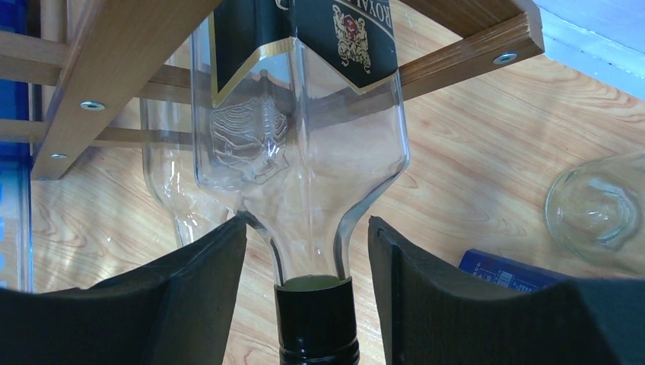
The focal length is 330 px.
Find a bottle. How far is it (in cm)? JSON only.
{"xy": [303, 151], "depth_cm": 10.1}
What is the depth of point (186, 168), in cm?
19.5
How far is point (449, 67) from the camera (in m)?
0.12
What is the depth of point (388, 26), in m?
0.12
